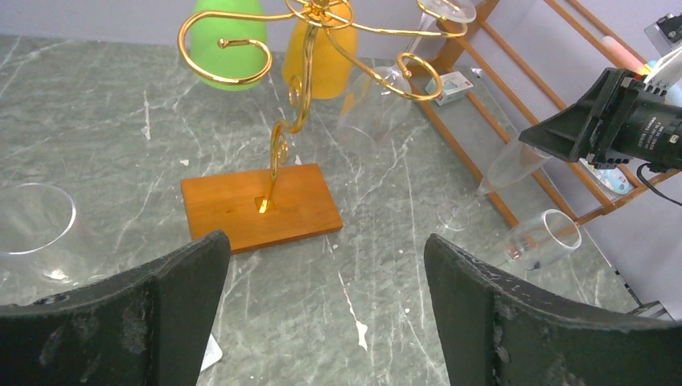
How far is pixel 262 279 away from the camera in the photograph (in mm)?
464

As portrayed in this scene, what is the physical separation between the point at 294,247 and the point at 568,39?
790 mm

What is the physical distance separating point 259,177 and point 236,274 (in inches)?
5.88

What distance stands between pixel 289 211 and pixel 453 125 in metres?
0.47

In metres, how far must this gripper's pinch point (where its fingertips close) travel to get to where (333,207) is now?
0.39

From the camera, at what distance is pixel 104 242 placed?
0.42 metres

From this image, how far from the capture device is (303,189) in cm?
54.0

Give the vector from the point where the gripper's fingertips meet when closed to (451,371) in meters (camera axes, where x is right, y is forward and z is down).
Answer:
(0.042, -0.038, 0.040)

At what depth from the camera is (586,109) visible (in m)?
0.36

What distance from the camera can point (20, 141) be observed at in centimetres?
45.4

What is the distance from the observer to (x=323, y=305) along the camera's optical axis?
0.47 meters

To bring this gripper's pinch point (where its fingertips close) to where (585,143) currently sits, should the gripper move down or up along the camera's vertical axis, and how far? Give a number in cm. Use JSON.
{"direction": "up", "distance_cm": 7.3}

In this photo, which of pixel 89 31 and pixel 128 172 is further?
pixel 89 31

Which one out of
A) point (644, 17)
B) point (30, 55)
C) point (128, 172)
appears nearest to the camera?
point (128, 172)

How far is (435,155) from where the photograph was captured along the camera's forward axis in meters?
0.72

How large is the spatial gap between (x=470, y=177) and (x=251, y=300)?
50.4 centimetres

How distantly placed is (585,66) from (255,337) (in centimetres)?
87.2

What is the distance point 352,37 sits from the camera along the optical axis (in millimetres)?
386

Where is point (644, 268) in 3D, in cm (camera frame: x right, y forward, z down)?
(63.7, 71.8, 15.3)

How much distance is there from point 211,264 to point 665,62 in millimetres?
447

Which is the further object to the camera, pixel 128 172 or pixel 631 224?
pixel 631 224

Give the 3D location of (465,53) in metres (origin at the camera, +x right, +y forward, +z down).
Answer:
(0.310, 0.854, -0.351)

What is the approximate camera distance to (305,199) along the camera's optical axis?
20.91 inches

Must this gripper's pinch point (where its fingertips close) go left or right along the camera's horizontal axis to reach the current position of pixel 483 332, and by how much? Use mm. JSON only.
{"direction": "right", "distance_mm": 42}

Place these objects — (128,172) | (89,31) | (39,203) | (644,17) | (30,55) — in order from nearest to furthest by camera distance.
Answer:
(39,203) → (128,172) → (30,55) → (89,31) → (644,17)

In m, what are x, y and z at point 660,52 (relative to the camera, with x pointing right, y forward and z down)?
(0.313, 0.335, -0.139)

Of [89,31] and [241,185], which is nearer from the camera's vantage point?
[241,185]
